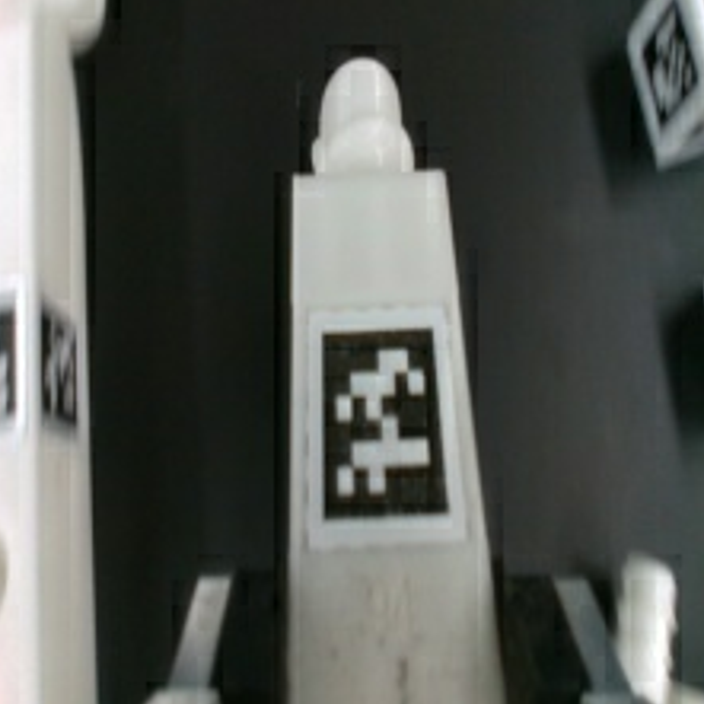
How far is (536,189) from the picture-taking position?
0.18 meters

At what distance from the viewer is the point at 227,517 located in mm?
159

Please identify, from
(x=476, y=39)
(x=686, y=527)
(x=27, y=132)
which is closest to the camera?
(x=27, y=132)

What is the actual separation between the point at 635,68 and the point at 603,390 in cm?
6.8

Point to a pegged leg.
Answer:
(377,281)

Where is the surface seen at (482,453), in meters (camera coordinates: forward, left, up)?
(0.164, -0.043, -0.019)

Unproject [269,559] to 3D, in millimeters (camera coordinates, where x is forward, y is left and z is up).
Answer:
(158, 26, -36)

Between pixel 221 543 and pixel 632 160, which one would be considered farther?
pixel 632 160

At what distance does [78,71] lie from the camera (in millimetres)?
178

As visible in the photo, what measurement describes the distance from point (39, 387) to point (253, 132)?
0.265 feet

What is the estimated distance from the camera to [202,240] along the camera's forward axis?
0.17m

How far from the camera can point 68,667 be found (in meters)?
0.14

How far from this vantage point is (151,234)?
17.1cm

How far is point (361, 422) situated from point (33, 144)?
119 millimetres

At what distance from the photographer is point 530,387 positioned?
16.8cm

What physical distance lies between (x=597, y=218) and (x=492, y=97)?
4.4 centimetres

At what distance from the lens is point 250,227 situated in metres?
0.17

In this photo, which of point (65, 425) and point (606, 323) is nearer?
point (65, 425)
